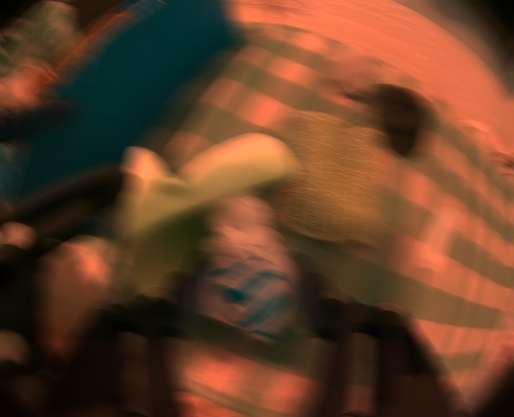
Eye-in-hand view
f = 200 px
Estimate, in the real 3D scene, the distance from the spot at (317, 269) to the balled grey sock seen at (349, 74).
roughly 17.5 centimeters

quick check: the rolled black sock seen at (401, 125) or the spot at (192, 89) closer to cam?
the rolled black sock seen at (401, 125)

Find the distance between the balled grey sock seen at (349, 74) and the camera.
roughly 13.5 centimeters

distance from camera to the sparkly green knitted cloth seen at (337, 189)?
roughly 13.7 centimeters

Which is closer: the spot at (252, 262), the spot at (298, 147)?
the spot at (252, 262)

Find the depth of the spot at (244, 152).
roughly 12.8 centimeters

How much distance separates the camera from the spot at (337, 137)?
roughly 14.4 centimeters

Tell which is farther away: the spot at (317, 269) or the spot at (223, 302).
the spot at (317, 269)

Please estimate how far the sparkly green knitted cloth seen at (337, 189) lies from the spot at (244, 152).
roughly 7.4 centimeters

